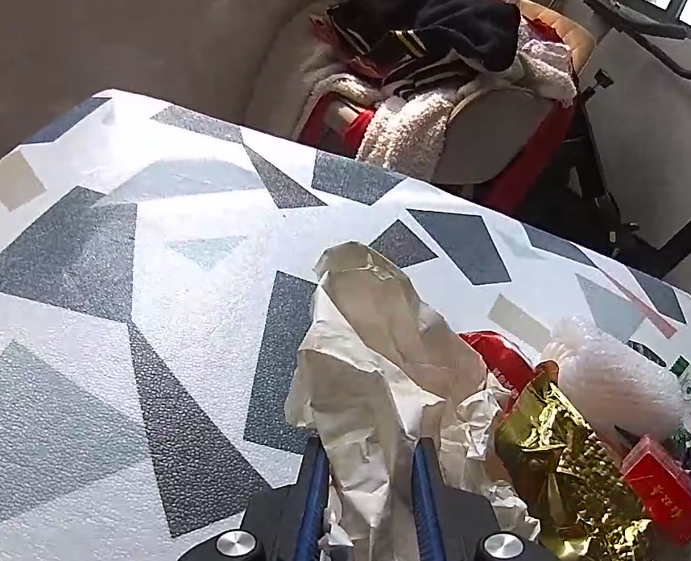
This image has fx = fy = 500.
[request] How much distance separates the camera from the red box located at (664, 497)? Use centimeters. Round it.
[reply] 21
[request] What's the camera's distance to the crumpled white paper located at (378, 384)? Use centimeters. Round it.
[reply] 12
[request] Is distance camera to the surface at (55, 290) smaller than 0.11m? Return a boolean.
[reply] false
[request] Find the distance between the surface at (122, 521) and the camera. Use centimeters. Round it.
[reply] 18
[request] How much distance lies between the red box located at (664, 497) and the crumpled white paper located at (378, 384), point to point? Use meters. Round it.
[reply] 0.21
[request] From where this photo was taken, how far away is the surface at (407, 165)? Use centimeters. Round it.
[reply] 85
